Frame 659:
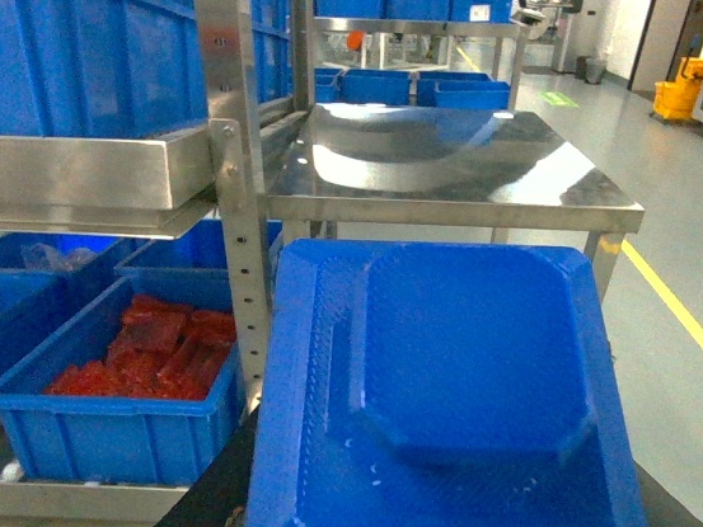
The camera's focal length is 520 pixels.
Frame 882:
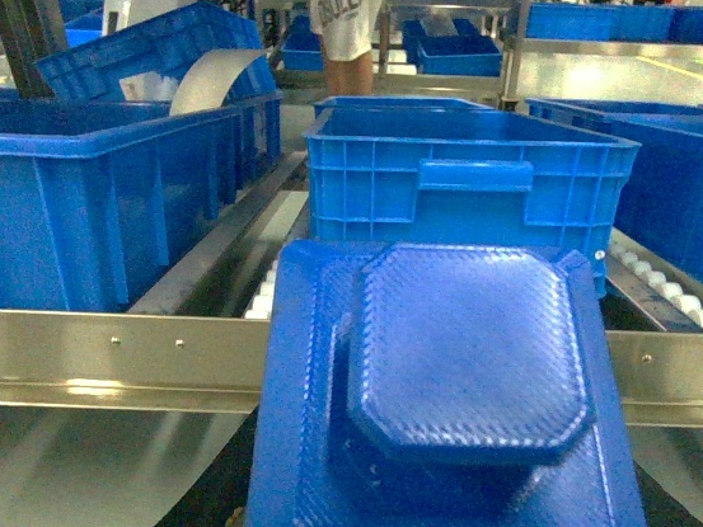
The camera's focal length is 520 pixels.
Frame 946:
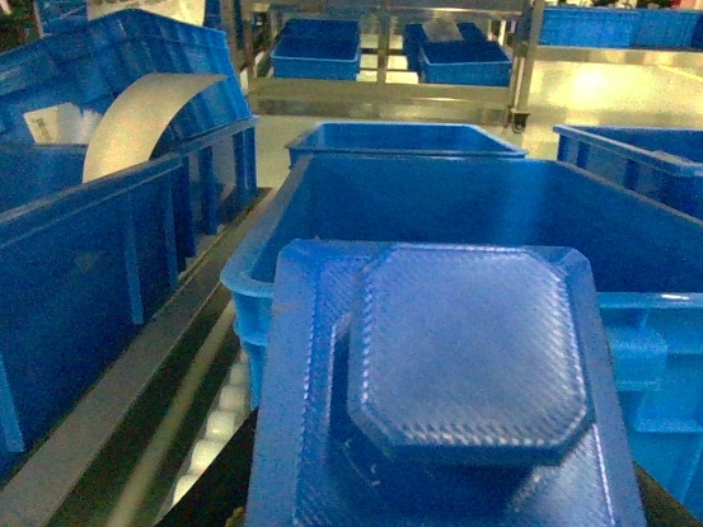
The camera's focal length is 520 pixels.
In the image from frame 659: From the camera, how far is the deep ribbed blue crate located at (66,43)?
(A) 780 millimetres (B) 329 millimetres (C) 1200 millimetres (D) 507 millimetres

(D) 507 millimetres

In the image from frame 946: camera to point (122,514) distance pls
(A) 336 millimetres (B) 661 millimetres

(A) 336 millimetres

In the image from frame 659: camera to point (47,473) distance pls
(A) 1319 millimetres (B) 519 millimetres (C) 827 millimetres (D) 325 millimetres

(C) 827 millimetres

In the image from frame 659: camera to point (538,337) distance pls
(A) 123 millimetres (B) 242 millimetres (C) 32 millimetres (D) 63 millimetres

(D) 63 millimetres

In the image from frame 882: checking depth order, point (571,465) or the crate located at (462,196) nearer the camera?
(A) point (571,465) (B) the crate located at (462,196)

(A) point (571,465)

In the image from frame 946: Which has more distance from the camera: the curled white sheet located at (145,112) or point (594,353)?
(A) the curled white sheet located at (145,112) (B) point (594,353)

(A) the curled white sheet located at (145,112)

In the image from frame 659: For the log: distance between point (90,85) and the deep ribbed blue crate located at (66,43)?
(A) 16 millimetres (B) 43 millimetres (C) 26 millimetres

(B) 43 millimetres

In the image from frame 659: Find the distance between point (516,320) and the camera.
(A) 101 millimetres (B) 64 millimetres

(B) 64 millimetres

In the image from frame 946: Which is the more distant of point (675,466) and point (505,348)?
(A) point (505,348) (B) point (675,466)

(B) point (675,466)

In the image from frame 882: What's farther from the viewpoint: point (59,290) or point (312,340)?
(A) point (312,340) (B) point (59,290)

(B) point (59,290)

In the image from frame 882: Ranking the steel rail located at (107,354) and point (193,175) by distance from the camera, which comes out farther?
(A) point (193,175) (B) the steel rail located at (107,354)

(A) point (193,175)

